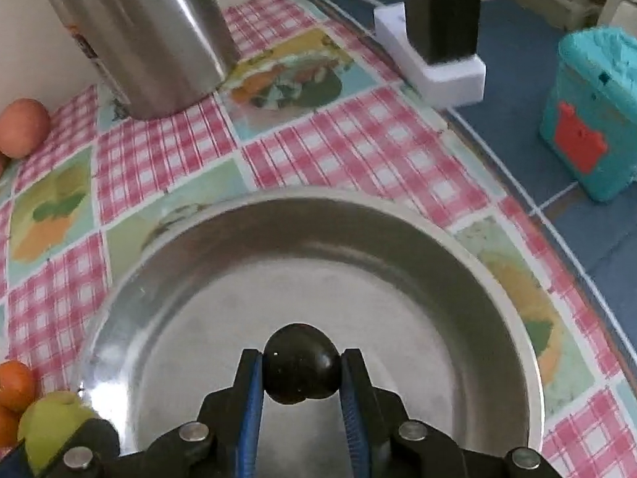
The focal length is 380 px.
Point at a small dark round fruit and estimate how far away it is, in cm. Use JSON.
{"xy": [299, 364], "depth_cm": 11.3}
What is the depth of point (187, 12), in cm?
24.4
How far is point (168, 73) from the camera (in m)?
0.273
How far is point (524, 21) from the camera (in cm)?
27.1
